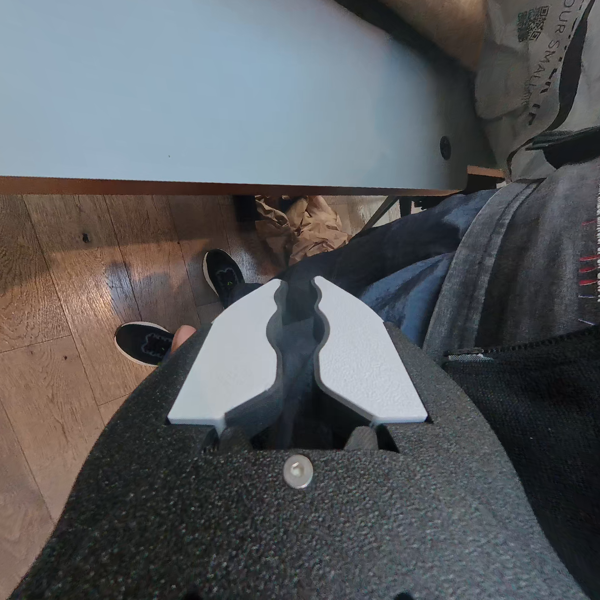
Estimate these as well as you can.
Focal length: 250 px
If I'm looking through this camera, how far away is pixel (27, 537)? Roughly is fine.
Approx. 26 inches
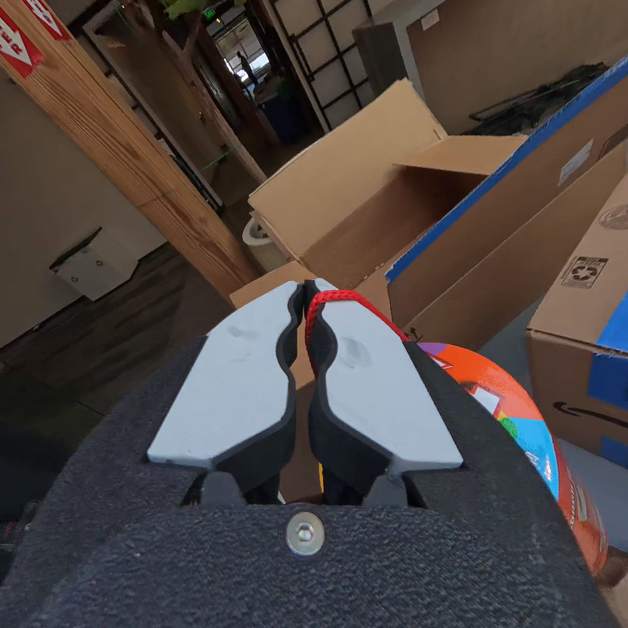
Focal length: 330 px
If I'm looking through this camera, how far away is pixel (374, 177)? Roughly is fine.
Approx. 35 inches
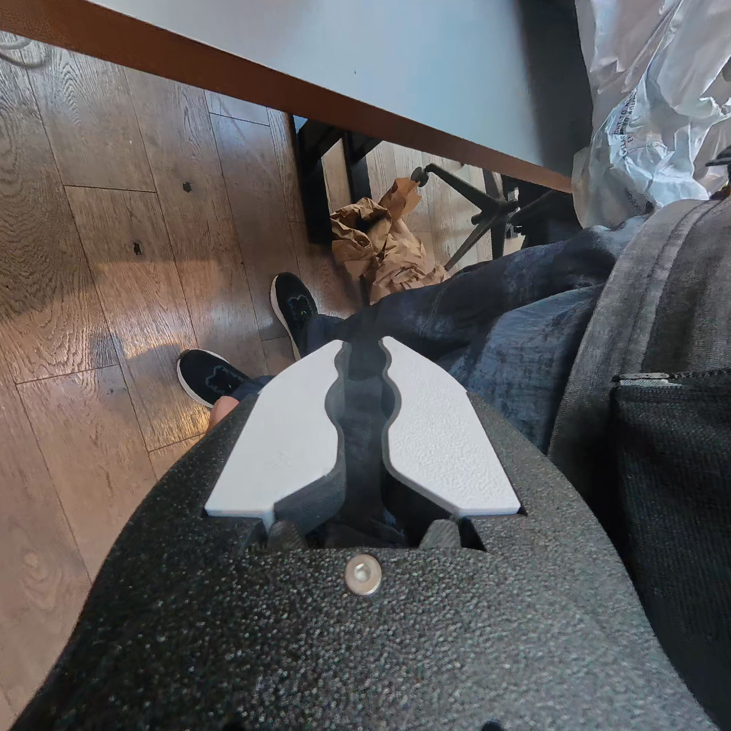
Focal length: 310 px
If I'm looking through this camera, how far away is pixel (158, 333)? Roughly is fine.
Approx. 29 inches
